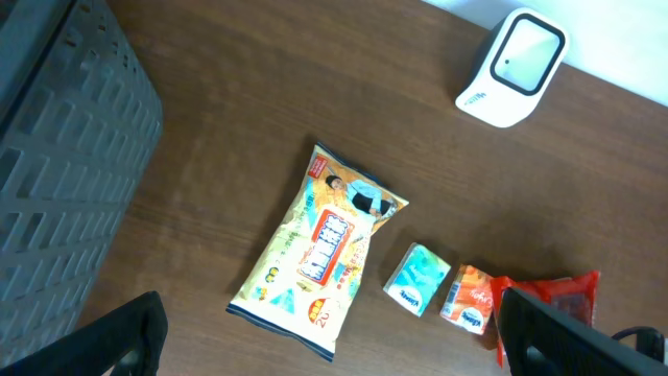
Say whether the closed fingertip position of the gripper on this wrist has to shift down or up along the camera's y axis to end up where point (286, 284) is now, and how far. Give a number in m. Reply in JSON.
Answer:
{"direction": "down", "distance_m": 0.078}

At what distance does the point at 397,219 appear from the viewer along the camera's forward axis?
17.95 inches

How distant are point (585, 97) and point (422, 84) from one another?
10.76 inches

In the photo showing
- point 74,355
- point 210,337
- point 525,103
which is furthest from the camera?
point 525,103

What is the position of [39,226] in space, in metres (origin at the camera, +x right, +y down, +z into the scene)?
(-0.200, 0.025, 0.227)

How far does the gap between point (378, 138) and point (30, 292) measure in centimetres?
38.6

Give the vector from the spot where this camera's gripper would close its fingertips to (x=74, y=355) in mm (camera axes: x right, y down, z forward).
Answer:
(-48, -2, -32)

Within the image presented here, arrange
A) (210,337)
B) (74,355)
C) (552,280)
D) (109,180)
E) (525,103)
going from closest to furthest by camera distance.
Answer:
1. (74,355)
2. (109,180)
3. (210,337)
4. (525,103)
5. (552,280)

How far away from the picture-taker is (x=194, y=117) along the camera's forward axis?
16.76 inches

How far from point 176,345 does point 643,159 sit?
0.73m

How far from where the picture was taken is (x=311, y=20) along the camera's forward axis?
0.47 meters

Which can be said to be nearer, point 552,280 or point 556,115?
point 552,280

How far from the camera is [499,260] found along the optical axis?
1.557 feet

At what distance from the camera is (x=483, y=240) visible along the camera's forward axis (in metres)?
0.47

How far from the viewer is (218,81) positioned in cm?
43.5

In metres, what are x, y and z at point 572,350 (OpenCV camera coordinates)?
(0.048, 0.033, 0.068)

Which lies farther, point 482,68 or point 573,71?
point 573,71

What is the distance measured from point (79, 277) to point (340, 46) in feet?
1.35

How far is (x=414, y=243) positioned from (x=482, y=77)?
228mm

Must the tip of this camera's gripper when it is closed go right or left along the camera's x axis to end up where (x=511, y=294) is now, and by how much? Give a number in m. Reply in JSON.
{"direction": "right", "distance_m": 0.049}

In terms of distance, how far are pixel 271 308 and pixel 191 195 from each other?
0.17 meters

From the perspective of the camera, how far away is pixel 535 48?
42.2 cm

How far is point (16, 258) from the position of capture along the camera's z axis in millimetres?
215

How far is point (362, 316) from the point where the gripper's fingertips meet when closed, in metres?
0.37

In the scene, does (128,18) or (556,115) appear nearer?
(128,18)

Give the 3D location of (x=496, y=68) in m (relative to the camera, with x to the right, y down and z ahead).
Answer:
(0.204, -0.152, 0.425)

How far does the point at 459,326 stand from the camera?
455 mm
